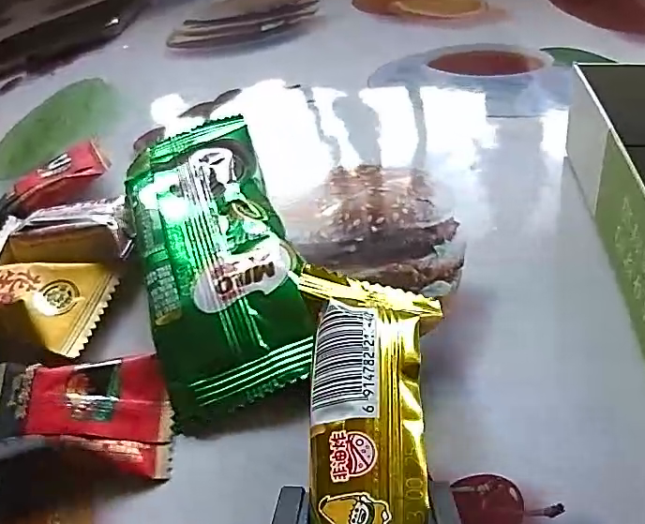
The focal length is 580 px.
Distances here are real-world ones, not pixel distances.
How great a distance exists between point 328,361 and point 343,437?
0.064ft

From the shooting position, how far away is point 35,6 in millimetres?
515

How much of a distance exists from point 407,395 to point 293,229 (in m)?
0.090

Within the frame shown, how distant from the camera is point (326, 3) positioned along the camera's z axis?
32.6cm

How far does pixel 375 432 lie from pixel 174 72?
9.93 inches

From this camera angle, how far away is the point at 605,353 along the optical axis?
13.9cm

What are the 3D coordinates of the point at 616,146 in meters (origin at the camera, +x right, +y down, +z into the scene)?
(0.078, -0.034, 0.140)

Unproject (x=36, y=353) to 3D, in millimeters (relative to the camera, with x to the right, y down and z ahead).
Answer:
(-98, 28, 178)

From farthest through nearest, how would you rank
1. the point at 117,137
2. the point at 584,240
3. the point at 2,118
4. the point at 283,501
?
the point at 2,118
the point at 117,137
the point at 584,240
the point at 283,501

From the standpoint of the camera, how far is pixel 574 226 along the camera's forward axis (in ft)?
0.560

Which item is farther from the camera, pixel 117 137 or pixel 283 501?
pixel 117 137

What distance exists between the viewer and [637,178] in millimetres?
129

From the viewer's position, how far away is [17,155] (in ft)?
0.924

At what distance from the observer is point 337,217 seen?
19.2 cm

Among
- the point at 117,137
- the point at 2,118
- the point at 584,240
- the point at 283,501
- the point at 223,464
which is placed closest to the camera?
the point at 283,501

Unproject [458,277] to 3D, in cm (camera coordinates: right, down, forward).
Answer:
(4.0, 0.4, 16.5)

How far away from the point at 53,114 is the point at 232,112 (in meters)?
0.126

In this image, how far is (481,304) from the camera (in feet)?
0.516

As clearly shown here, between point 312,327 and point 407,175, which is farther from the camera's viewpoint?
point 407,175

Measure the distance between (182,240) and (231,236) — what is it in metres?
0.016

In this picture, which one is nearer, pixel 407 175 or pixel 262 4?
pixel 407 175

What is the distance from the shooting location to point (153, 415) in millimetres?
148

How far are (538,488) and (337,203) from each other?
115 mm
